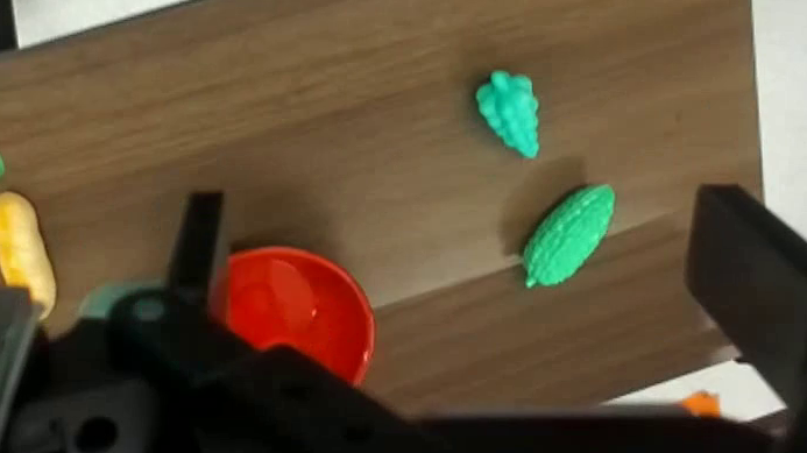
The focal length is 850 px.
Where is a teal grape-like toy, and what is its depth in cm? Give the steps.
Location: (508, 114)
Endpoints: (505, 71), (507, 147)
Size in pixels = sqrt((507 - 505)^2 + (147 - 71)^2) = 76 px
Actual size: about 5.7 cm
Depth = focal length * actual size / size in pixels = 850 * 5.7 / 76 = 63.8 cm
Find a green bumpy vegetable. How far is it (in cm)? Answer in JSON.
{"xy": [568, 236], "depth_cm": 68.1}
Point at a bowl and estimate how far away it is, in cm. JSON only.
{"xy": [342, 312], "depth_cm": 65.8}
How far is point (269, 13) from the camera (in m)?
0.60
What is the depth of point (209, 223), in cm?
14.3
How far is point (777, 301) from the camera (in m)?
0.13
